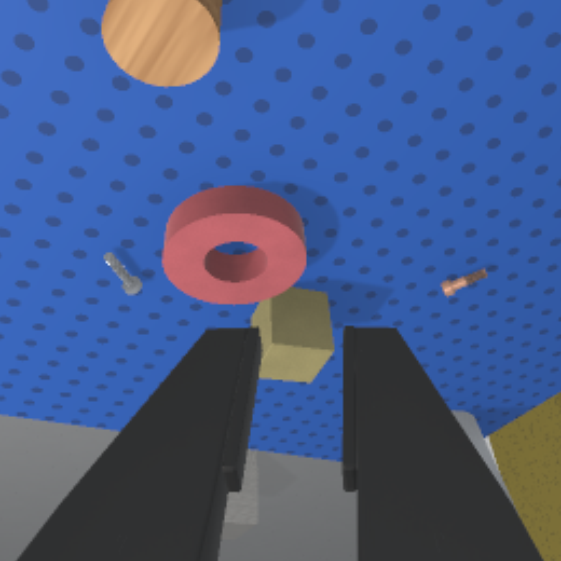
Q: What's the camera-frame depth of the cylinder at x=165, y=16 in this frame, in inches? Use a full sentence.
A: Seen from the camera, the cylinder at x=165, y=16 lies at a depth of 6.9 in.
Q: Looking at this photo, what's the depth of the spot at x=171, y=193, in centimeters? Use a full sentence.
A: The spot at x=171, y=193 has a depth from the camera of 28.2 cm.
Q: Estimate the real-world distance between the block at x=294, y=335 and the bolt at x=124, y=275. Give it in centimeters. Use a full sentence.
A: A string stretched from the block at x=294, y=335 to the bolt at x=124, y=275 would measure 9.7 cm.
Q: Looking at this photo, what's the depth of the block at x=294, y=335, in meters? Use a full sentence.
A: Measured from the camera, the block at x=294, y=335 is 0.326 m away.
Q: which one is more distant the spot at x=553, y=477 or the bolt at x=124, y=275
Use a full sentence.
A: Comparing how far the spot at x=553, y=477 and the bolt at x=124, y=275 are from the camera, the farther is the spot at x=553, y=477.
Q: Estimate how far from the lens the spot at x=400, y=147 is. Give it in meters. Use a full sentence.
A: The camera is separated from the spot at x=400, y=147 by 0.265 m.
